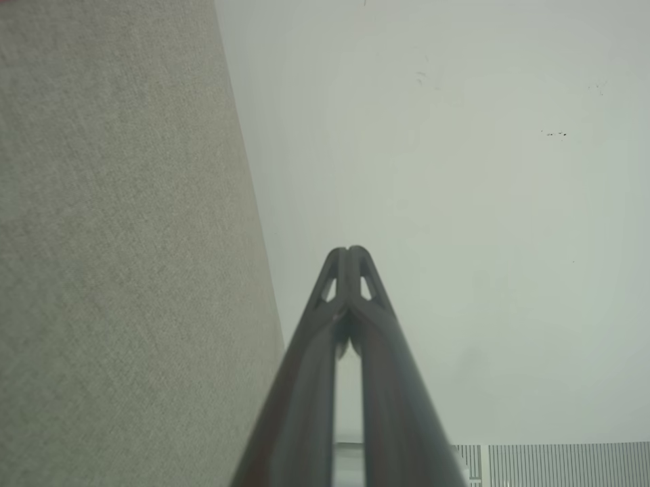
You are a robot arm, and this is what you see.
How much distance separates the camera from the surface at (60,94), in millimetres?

158 millimetres.

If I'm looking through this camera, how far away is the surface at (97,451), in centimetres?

18.5 centimetres.

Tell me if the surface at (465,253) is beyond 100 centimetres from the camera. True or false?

False.

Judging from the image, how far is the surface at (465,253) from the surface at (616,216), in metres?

0.315 metres.

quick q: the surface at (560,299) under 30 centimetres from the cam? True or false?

False.

